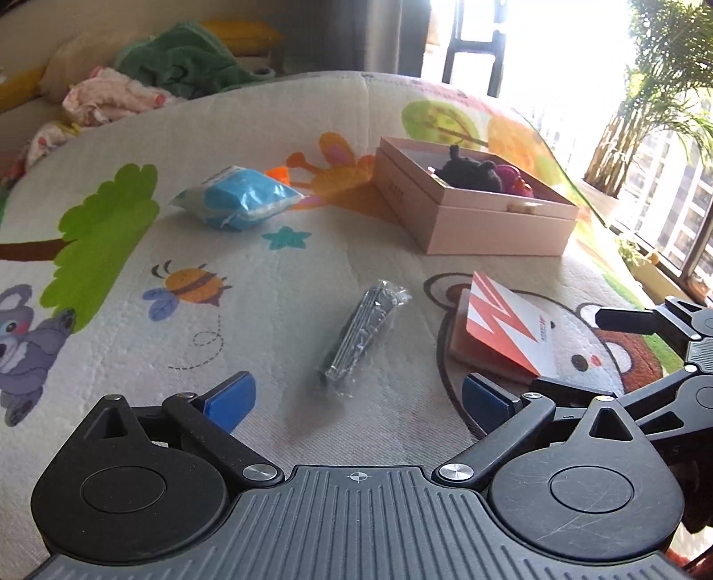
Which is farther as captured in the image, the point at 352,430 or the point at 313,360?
the point at 313,360

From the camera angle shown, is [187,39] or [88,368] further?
[187,39]

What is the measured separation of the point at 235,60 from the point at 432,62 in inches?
115.39

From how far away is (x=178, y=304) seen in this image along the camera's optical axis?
0.22m

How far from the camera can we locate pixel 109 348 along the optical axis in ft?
0.57

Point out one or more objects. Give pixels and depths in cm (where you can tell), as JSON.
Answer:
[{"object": "blue packet", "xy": [239, 203], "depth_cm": 27.1}, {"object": "open pink box", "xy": [486, 219], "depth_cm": 29.9}, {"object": "potted plant", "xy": [646, 112]}, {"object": "mat", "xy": [276, 277], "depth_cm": 25.8}]

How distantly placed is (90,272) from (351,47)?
2.863 ft

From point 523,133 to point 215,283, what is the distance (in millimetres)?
691

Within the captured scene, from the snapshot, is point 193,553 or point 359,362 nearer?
point 193,553

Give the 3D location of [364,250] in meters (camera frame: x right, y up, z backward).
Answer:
(0.006, 0.040, -0.303)

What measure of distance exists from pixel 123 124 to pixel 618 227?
7.637ft

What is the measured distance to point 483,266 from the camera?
1.027ft

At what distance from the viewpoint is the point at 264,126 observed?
417 mm

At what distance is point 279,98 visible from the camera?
43.2cm

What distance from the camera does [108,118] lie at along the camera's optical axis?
0.55m

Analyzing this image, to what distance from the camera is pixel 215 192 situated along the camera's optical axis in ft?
0.92

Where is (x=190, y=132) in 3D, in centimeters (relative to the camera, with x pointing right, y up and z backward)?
(-23.3, 22.5, -38.1)

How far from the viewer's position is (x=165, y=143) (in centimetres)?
37.0
